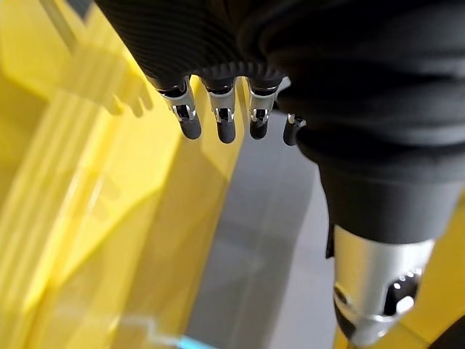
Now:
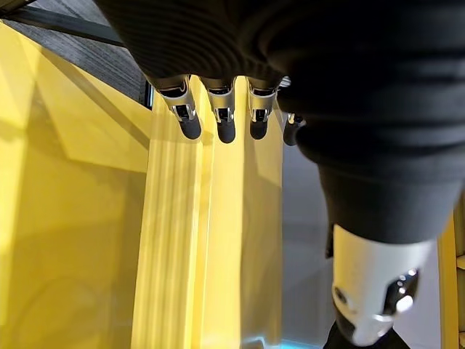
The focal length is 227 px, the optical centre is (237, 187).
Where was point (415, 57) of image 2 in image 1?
on the gripper
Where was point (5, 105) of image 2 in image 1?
out of view
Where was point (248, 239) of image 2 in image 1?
[168, 209]
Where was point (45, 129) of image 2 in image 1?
out of view
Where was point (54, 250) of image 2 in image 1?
out of view
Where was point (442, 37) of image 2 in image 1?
on the gripper
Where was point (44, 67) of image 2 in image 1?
out of view
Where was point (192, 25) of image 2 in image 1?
on the gripper
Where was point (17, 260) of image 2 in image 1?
out of view
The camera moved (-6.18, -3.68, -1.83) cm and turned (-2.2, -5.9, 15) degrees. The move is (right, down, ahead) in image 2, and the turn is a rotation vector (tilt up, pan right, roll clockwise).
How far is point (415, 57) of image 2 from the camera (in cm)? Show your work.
Same point in image 1: it moves with the camera, so can't triangulate
Estimated depth ≈ 4.2 cm
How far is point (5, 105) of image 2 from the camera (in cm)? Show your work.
Same point in image 1: out of view, so can't triangulate
Estimated depth ≈ 31.3 cm
